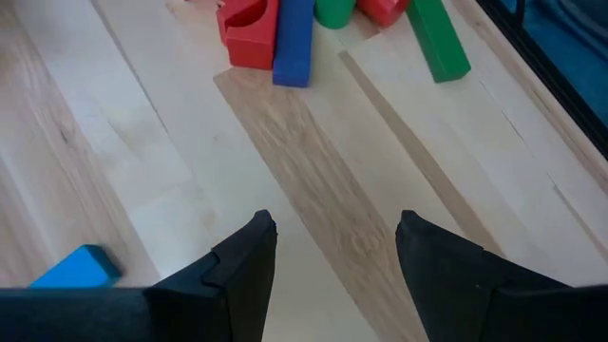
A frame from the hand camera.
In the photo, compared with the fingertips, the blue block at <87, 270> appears lower.
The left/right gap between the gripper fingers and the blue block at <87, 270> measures 125 millimetres left.
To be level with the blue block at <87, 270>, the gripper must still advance 35 millimetres.
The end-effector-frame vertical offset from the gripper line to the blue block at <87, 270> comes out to 46 millimetres down.
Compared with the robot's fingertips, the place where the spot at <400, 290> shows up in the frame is lower.
